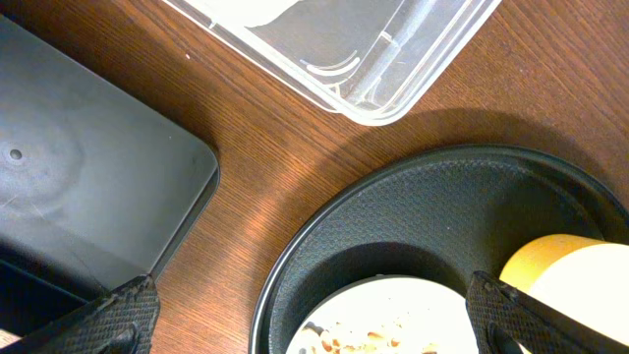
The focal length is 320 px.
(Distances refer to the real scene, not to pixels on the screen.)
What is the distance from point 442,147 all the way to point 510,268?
126mm

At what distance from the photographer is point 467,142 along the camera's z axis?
10.38 inches

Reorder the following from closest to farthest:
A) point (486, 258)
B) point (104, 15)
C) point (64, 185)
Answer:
point (104, 15) < point (64, 185) < point (486, 258)

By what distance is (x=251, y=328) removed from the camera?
264 mm

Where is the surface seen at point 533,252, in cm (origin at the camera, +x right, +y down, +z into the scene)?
(18.5, 6.4, 26.9)

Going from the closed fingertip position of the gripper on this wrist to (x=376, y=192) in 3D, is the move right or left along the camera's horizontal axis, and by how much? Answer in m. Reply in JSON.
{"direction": "right", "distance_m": 0.051}

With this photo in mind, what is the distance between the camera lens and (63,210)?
24.4 centimetres

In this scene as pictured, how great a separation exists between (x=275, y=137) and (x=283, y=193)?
0.149ft

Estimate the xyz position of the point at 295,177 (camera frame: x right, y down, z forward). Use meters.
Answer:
(-0.016, 0.000, 0.257)

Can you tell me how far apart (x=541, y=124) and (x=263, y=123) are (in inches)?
9.05

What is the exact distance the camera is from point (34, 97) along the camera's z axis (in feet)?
0.736

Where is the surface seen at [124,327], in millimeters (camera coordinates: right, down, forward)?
(-48, 38, 79)

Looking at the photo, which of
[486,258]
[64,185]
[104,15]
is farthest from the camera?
[486,258]

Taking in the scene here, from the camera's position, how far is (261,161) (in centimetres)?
25.2

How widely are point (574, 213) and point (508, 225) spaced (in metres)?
0.062

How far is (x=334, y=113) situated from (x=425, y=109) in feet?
0.239

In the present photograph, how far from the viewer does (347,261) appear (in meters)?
0.273

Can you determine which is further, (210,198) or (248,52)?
(210,198)

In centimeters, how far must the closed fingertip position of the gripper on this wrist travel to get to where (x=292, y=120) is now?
17.1

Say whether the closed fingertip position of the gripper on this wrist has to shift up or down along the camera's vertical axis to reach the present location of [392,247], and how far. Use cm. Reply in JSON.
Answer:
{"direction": "down", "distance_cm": 2.6}

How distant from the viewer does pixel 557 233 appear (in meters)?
0.285

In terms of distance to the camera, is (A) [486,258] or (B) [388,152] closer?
(B) [388,152]

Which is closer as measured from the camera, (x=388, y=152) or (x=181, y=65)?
(x=181, y=65)

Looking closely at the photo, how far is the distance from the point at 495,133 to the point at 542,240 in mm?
106

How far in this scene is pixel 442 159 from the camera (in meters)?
0.258

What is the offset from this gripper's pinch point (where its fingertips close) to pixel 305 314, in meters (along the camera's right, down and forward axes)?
(-0.008, 0.087, 0.186)

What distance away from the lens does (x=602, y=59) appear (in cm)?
25.8
